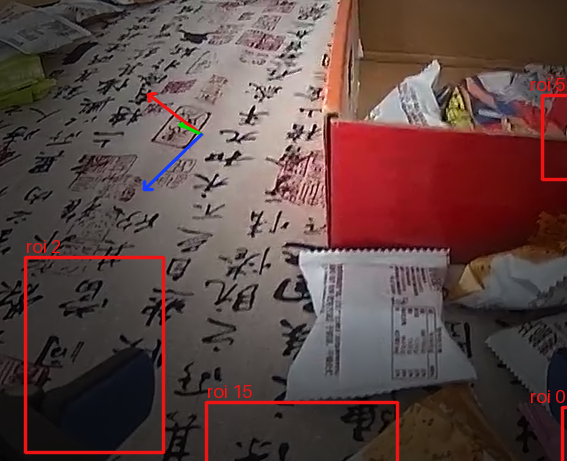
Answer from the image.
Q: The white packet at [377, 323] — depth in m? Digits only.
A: 0.217
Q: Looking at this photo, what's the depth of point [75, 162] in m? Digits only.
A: 0.342
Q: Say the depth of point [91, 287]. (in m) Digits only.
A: 0.261
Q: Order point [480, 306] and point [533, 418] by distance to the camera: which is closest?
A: point [533, 418]
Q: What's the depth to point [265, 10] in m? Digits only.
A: 0.536
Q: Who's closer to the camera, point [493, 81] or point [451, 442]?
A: point [451, 442]
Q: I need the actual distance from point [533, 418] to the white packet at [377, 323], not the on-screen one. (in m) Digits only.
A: 0.065
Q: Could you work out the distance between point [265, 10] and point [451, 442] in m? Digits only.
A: 0.457
